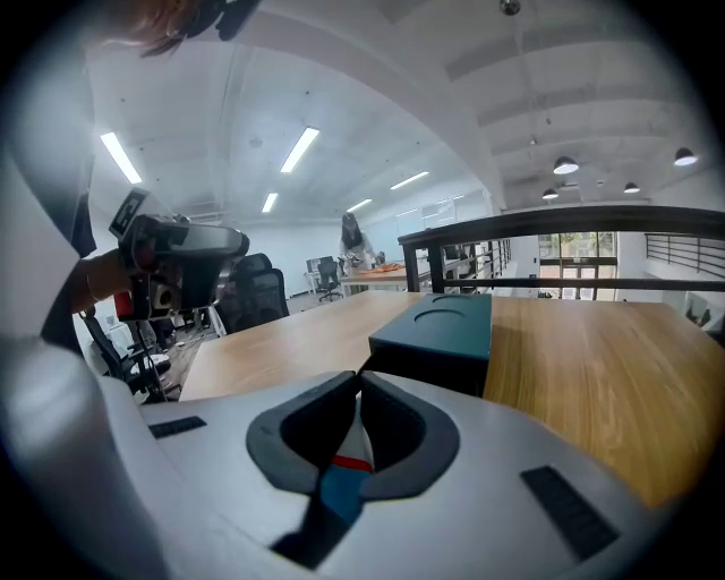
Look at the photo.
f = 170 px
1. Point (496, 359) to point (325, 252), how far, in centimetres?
653
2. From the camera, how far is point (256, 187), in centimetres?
384
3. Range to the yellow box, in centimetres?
Yellow box not visible
